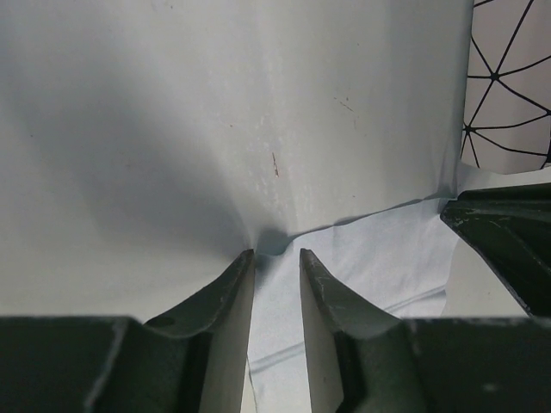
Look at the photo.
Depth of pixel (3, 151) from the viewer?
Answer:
Pixel (3, 151) sits 10.2 centimeters from the camera.
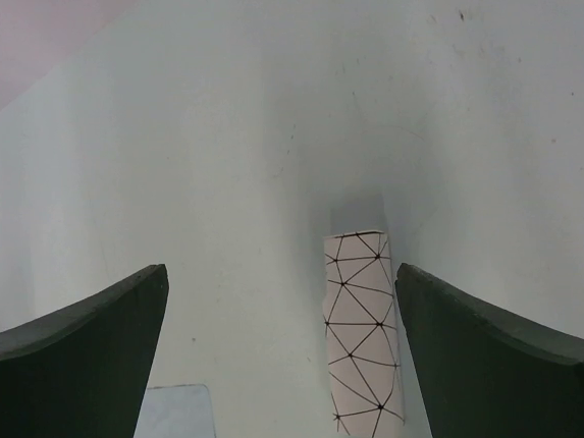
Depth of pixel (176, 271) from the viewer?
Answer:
Pixel (176, 271) sits 46.4 centimeters from the camera.
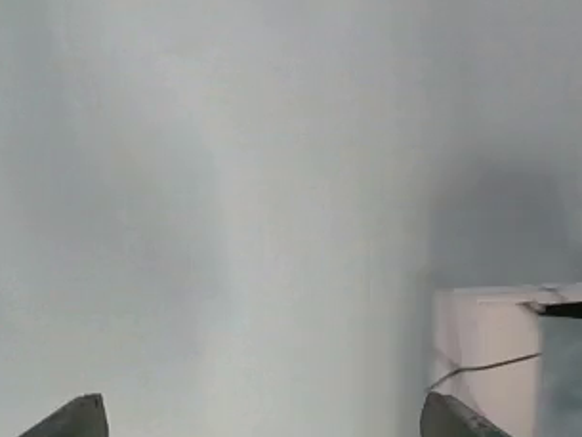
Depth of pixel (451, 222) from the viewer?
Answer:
Pixel (451, 222) sits 22.5 centimeters from the camera.
